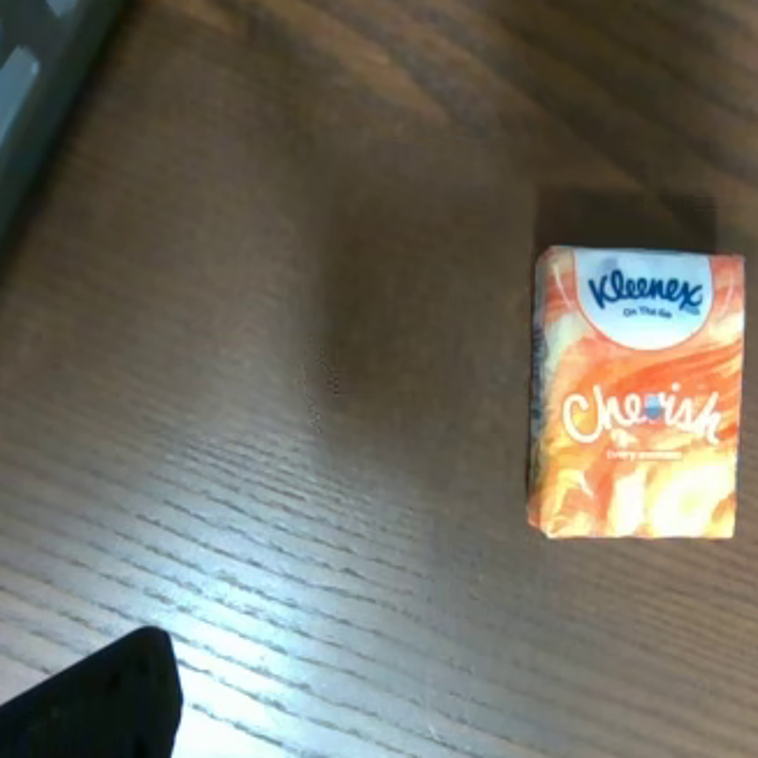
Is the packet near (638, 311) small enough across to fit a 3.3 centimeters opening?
No.

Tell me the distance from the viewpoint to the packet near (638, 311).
0.19 meters.

